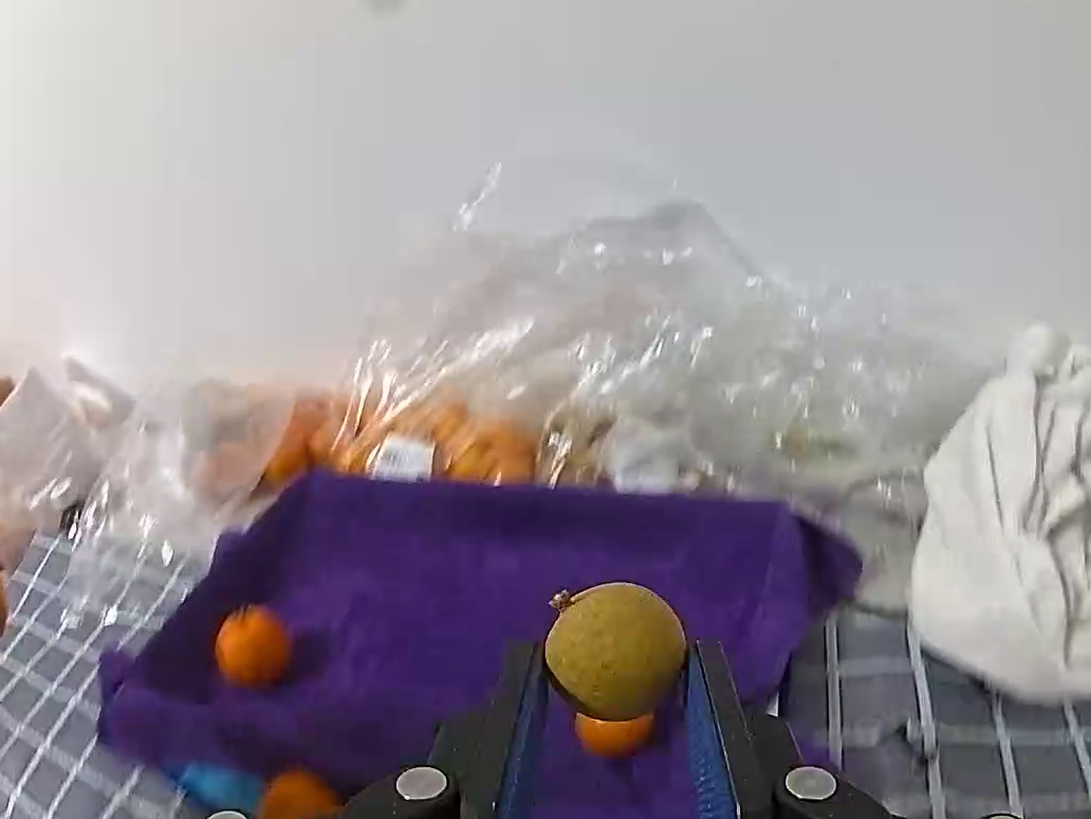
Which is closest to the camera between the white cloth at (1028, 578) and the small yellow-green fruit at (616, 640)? The small yellow-green fruit
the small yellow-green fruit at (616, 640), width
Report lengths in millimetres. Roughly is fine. About 26 mm
